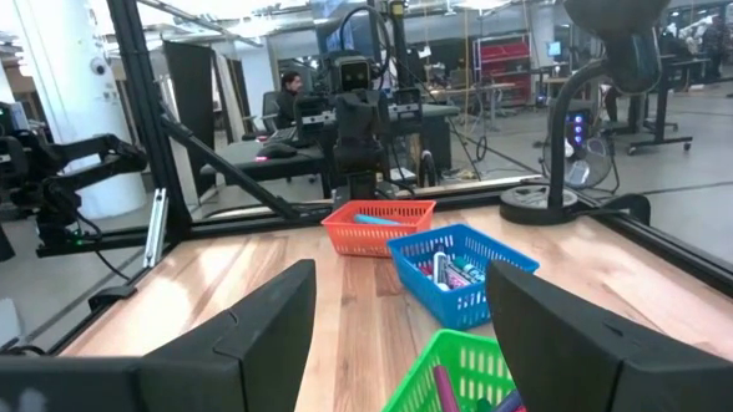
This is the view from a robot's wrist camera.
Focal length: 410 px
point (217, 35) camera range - 428 cm
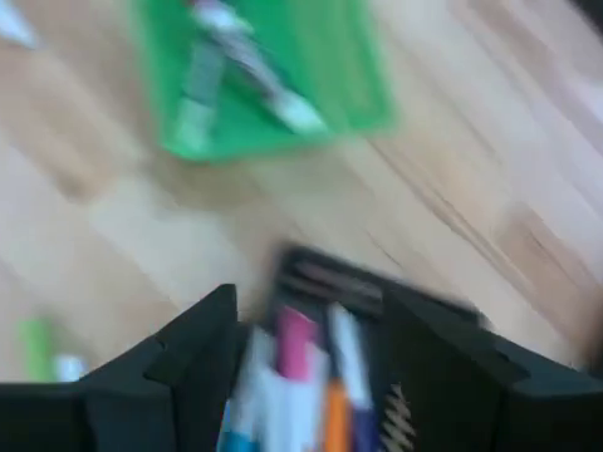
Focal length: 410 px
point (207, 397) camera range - 8 cm
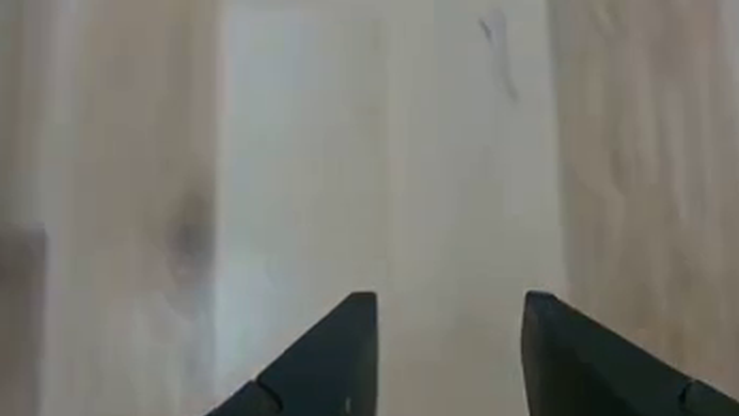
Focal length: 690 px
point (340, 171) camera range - 18 cm
